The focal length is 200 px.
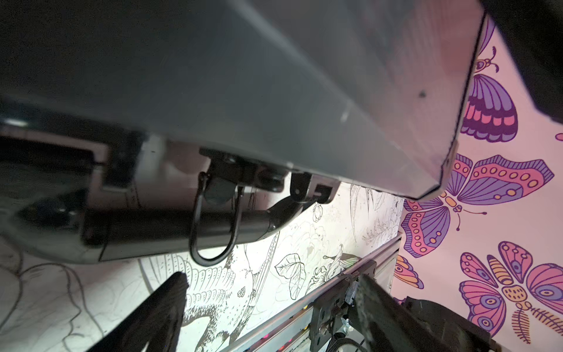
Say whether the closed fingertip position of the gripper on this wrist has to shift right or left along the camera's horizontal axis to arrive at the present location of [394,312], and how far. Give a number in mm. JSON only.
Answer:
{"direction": "right", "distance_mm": 42}

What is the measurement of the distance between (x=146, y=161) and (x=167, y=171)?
0.037 feet

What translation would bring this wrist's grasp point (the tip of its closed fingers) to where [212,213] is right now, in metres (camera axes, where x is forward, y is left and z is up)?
(0.017, 0.034, 0.029)

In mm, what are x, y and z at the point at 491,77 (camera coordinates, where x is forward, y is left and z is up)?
(424, -473, 190)

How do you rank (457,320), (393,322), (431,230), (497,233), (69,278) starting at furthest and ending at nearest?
(431,230), (497,233), (457,320), (69,278), (393,322)

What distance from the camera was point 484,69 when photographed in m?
0.432

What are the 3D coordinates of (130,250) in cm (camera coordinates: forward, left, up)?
(8.4, 6.0, -3.1)

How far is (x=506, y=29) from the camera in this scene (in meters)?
0.061

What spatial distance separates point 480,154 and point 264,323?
551 millimetres

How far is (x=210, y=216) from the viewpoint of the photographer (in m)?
0.110

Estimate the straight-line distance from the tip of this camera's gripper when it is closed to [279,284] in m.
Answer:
0.116

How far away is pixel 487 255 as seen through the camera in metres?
0.421

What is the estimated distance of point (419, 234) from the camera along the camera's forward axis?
506mm

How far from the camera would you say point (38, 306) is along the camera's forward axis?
0.084 metres

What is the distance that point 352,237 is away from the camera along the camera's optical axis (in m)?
0.307

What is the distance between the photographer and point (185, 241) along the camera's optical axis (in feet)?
0.326

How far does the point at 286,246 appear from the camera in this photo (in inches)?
7.64

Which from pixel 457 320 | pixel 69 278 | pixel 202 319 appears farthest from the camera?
pixel 457 320

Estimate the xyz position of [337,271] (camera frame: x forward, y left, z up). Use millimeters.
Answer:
(292, -97, -137)

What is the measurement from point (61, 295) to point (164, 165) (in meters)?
0.068

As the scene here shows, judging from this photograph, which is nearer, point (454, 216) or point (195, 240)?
point (195, 240)

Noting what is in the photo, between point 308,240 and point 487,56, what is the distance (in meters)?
0.568

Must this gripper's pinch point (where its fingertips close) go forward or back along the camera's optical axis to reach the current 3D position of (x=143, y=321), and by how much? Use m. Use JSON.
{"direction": "back", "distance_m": 0.029}

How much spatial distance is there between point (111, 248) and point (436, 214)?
24.46 inches

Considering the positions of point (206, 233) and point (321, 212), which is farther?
point (321, 212)

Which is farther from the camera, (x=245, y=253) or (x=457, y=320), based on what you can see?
(x=457, y=320)

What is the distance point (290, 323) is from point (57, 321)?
0.202 metres
